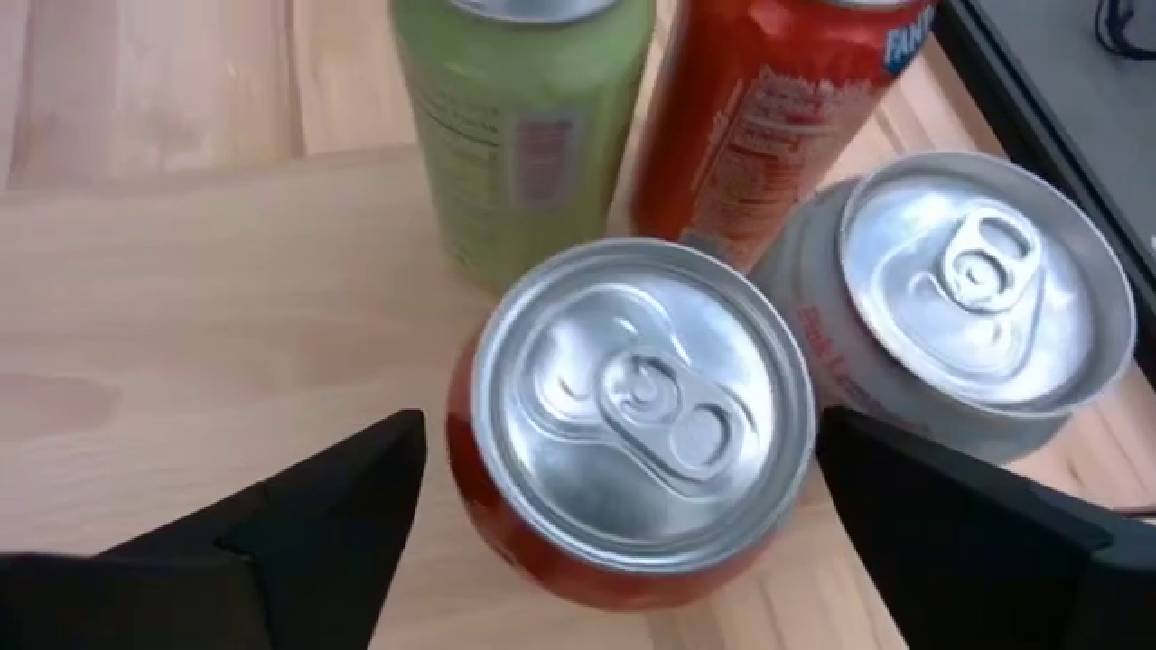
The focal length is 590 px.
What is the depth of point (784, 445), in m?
0.100
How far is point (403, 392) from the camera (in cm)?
21.9
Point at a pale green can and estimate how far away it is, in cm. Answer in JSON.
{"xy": [524, 65], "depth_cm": 13.1}
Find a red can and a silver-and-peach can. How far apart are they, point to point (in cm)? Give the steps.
Red can: pixel (784, 65), depth ≈ 14.6 cm
Silver-and-peach can: pixel (941, 278), depth ≈ 11.0 cm
Gap across the image ≈ 5.9 cm
Depth gap = 14.6 - 11.0 = 3.6 cm
Total distance = √(gap across the image² + depth gap²) = √(5.9² + 3.6²) = 6.9 cm
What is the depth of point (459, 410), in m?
0.102
